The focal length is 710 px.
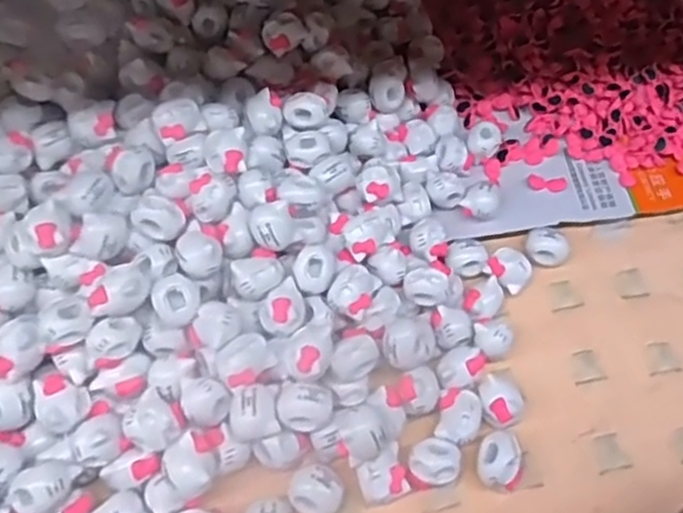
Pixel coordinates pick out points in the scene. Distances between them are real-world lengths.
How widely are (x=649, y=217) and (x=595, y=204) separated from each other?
35 mm

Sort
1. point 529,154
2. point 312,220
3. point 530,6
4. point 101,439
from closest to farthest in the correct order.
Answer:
point 101,439 < point 312,220 < point 529,154 < point 530,6

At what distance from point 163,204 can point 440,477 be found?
18.8 cm

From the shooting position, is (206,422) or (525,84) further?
(525,84)

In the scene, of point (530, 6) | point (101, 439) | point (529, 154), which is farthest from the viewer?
point (530, 6)

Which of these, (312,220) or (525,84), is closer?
(312,220)

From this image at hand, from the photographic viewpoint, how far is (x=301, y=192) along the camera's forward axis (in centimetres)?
38.1

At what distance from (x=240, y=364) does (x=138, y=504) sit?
0.242ft

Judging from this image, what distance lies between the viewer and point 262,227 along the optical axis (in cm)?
37.0

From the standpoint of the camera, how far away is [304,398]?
352 mm

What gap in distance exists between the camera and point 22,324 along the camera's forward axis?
1.190ft

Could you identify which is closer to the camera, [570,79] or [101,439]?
[101,439]

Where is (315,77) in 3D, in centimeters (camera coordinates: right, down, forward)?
(-1.5, -11.0, 43.1)

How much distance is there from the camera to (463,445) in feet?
1.18

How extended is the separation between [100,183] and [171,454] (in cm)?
13.9

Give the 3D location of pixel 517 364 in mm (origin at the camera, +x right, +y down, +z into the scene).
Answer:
(96, 58, 385)

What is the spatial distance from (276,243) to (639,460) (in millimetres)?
212

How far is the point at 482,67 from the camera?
0.48 metres

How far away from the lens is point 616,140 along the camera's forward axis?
43.1cm

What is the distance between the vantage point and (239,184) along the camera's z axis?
1.264 ft

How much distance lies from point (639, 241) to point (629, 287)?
0.03 meters

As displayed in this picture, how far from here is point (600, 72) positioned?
0.46m

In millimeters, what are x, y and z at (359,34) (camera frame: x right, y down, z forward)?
(13, -156, 484)
